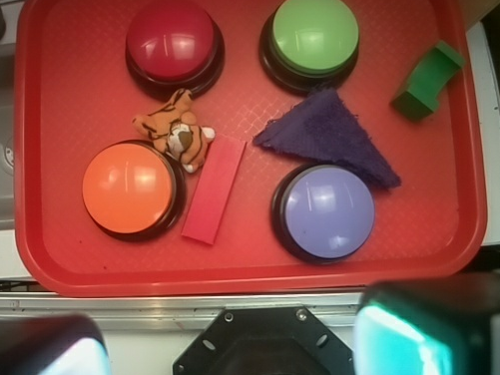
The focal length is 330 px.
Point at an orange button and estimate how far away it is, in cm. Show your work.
Position in the image: (128, 188)
Opposite edges: (82, 187), (172, 187)
Size in pixels = 172 - 82 = 90 px
True size: about 7.0 cm
Depth = focal length * true size / size in pixels = 330 * 7.0 / 90 = 25.7 cm
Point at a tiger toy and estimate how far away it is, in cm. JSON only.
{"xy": [175, 131], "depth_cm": 25.2}
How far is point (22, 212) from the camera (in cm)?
27.0
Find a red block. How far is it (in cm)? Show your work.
Position in the image: (213, 190)
Opposite edges: (196, 239), (230, 136)
Size in pixels = sqrt((230 - 196)^2 + (239 - 136)^2) = 108 px
True size: about 8.9 cm
Depth = focal length * true size / size in pixels = 330 * 8.9 / 108 = 27.2 cm
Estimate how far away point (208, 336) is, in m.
0.262
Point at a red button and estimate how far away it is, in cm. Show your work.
Position in the image: (173, 40)
Opposite edges: (126, 42), (218, 42)
Size in pixels = 218 - 126 = 92 px
True size: about 7.4 cm
Depth = focal length * true size / size in pixels = 330 * 7.4 / 92 = 26.5 cm
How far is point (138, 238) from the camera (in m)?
0.271
